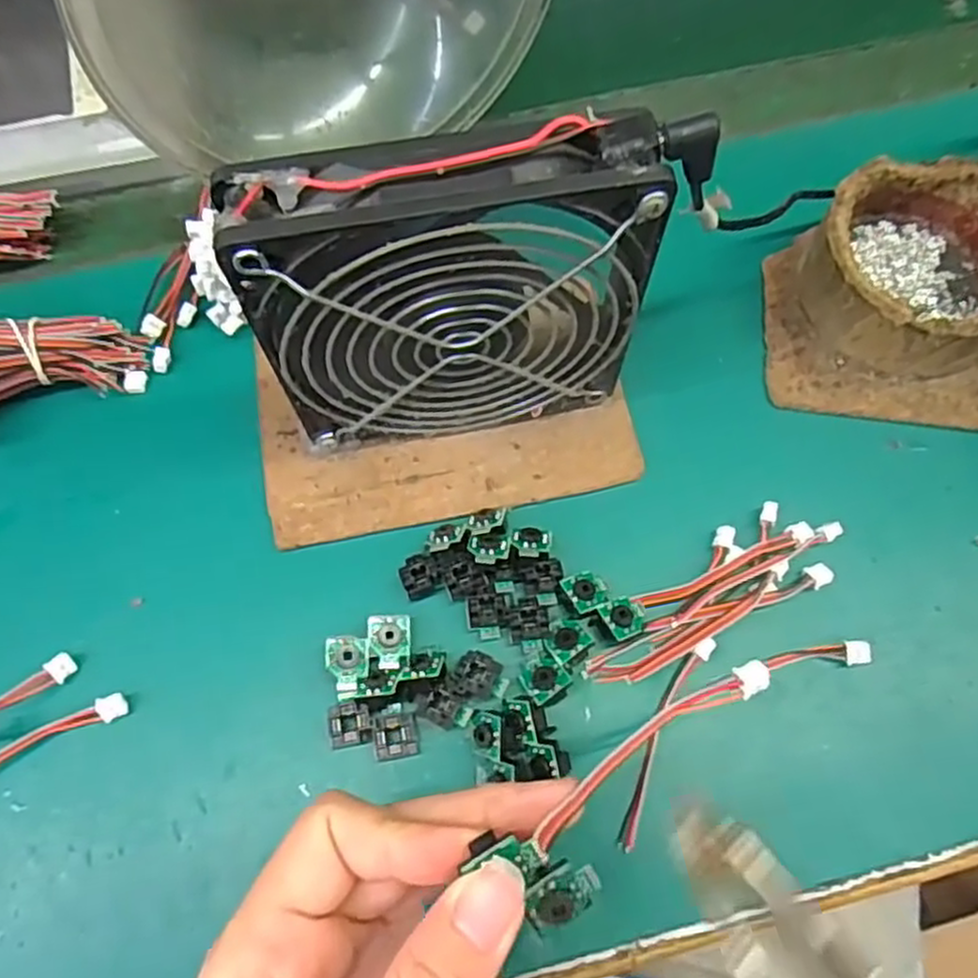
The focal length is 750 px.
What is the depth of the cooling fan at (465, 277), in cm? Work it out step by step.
Opposite edges: (214, 248), (713, 171)
Actual span ≈ 16.4 cm
Span in pixels = √((713 - 214)² + (248 - 171)²) = 505 px
Distance from the camera = focal length · actual span / span in pixels = 750 · 16.4 / 505 = 24.4 cm
